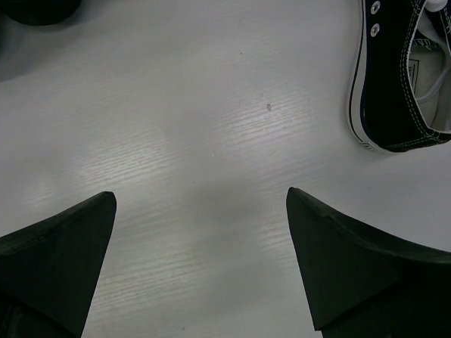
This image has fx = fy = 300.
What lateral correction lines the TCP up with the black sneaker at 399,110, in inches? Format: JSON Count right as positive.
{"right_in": 5.0}
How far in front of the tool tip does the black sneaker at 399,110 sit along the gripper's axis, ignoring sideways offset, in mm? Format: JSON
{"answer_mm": 63}
